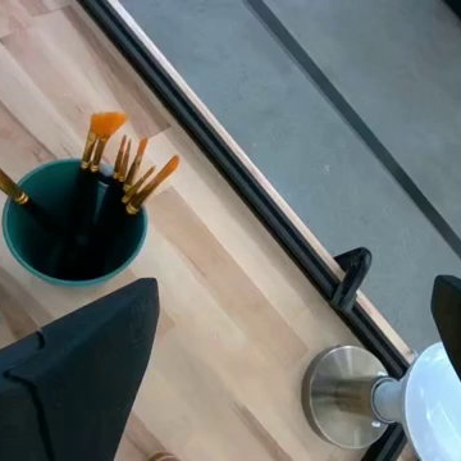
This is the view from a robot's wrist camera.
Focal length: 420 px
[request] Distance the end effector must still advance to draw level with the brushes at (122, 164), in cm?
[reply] 18.3
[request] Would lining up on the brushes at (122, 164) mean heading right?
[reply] no
